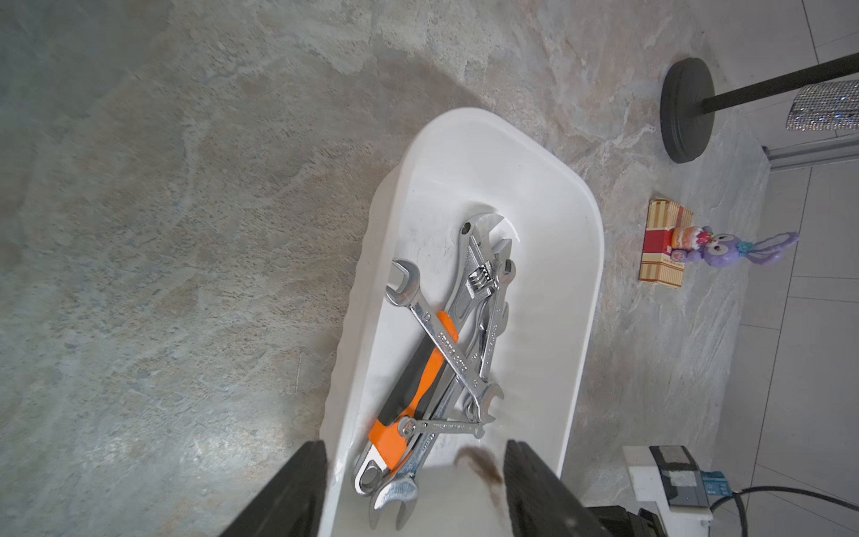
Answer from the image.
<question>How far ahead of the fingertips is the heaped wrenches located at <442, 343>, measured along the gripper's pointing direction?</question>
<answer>101 mm</answer>
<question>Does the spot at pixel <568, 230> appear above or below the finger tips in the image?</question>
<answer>above</answer>
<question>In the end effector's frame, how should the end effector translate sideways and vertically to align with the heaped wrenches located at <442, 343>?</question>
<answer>15 mm right; 41 mm down</answer>
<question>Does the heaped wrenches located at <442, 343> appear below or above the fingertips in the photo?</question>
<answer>above</answer>
